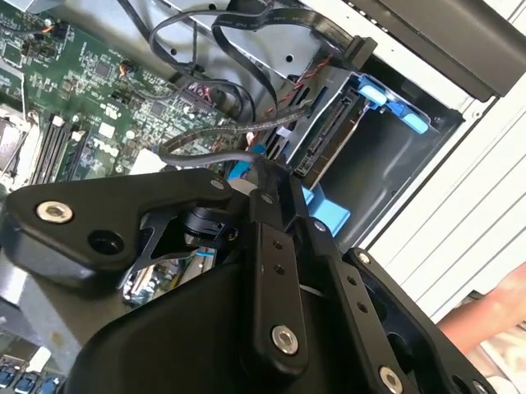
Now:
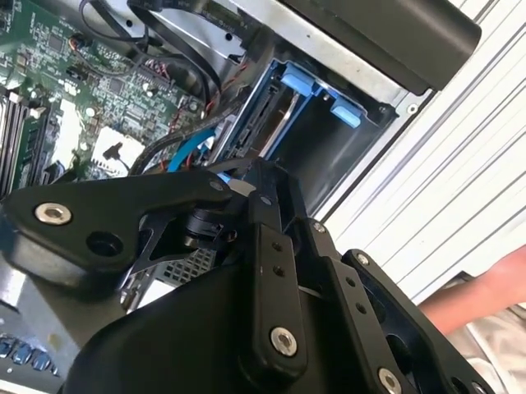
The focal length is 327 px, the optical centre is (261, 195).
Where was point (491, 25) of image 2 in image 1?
hidden
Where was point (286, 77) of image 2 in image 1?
[365, 88]
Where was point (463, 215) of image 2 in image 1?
[480, 228]
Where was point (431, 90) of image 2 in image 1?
[495, 97]
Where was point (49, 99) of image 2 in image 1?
[89, 123]
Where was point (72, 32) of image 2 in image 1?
[120, 59]
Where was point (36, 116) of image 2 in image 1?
[77, 139]
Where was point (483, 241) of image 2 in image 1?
[499, 254]
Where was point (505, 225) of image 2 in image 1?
[518, 237]
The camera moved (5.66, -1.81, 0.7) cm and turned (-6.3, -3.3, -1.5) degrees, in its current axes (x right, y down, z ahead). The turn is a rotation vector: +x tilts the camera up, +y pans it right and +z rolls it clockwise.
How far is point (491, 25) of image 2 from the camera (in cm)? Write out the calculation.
In image 1: hidden, so can't triangulate
Depth ≈ 27.8 cm
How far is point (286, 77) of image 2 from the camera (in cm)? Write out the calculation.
In image 1: (365, 88)
Lens distortion: small
With the camera's turn undone = (365, 88) rotated by (6.3, 3.3, 1.5) degrees = (395, 47)
Disparity in x = 395 - 286 = 109 px
Pixels from centre = 395 - 261 = 134 px
Depth = (focal length × move right - pixels from centre × move ahead) / disparity = (327 × 5.66 - 134 × 0.7) / 109 = (1850.82 - 93.8) / 109 = 1757.02 / 109 = 16.1 cm
